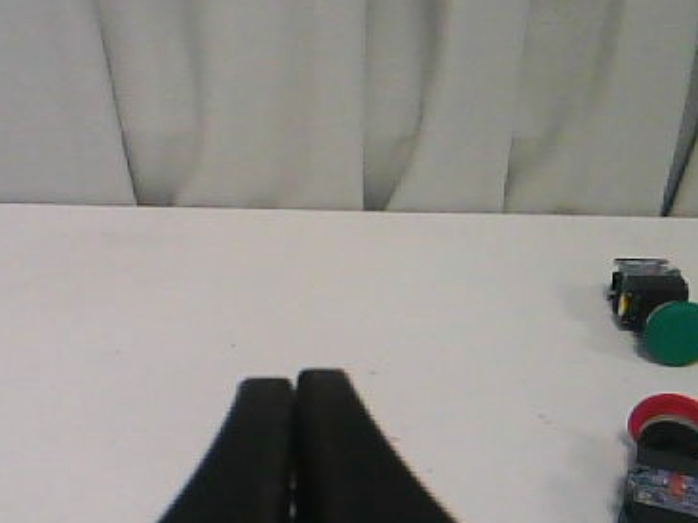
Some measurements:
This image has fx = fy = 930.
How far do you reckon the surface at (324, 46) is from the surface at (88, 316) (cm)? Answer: about 23.5 centimetres
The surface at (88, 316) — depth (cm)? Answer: about 55.2 centimetres
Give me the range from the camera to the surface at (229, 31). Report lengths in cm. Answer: about 61.7 centimetres
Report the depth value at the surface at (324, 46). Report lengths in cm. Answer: about 62.1 centimetres
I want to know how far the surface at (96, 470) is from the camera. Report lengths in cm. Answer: about 43.4 centimetres
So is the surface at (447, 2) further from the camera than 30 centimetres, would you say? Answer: yes
